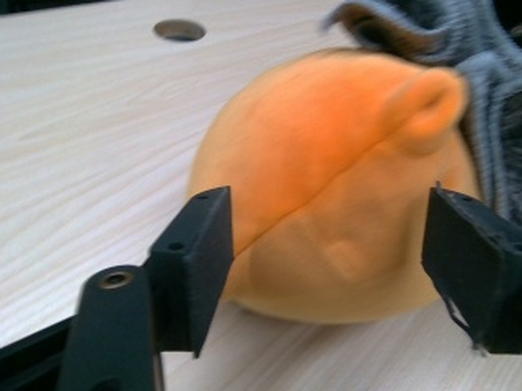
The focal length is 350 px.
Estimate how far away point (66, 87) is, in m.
0.27
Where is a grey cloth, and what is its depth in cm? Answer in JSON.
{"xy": [446, 33], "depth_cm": 12.4}
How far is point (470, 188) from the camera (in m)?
0.13
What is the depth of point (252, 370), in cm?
15.8
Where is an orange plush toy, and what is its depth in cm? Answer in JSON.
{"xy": [333, 142], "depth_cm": 11.9}
